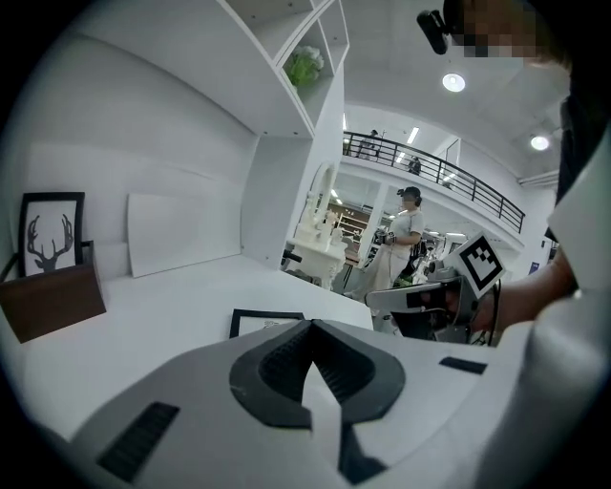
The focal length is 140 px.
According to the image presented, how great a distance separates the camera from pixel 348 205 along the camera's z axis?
445.1cm

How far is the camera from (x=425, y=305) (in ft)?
0.468

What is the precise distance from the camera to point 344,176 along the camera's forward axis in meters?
3.768

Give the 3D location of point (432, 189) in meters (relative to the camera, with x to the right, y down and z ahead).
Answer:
(3.219, -1.488, 2.874)

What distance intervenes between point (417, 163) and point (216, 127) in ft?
15.309

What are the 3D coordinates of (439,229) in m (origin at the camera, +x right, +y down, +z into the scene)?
(4.204, -0.564, 3.639)

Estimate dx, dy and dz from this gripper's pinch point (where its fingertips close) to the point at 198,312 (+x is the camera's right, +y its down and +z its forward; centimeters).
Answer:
(-22.7, 7.8, 12.4)

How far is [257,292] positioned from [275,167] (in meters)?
0.443

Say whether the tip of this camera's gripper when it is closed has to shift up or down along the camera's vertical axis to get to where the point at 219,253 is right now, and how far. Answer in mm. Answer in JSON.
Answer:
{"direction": "up", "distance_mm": 30}

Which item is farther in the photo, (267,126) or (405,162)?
(405,162)

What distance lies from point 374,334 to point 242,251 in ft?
1.991

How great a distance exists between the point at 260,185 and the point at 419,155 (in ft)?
15.802

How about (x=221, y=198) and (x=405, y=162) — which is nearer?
(x=221, y=198)

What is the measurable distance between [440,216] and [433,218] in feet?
0.699

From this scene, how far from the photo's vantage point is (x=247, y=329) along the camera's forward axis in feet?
0.760

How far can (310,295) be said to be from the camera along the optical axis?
1.451 feet

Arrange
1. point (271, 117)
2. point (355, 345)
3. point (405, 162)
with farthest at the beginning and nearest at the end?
point (405, 162) > point (271, 117) > point (355, 345)

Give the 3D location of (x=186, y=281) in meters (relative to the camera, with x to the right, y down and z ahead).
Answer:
(-0.312, 0.088, 0.304)

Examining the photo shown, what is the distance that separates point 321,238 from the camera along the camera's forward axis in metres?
1.394

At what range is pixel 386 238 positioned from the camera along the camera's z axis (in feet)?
4.809

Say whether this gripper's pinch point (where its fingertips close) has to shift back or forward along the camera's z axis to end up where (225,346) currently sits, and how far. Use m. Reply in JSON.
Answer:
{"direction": "back", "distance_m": 0.044}

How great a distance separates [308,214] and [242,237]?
833 mm

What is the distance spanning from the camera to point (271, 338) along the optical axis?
0.076m

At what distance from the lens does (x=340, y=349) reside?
0.071 metres

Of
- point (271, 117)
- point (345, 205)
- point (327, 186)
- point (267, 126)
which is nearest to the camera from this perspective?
point (271, 117)

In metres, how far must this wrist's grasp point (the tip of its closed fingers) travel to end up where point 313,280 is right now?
1.099

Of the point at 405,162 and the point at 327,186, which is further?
the point at 405,162
